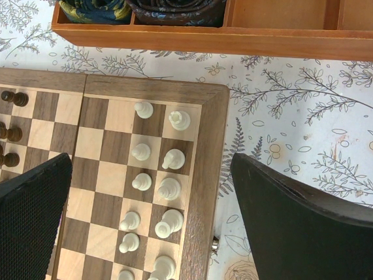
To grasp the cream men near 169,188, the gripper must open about 1.8 cm.
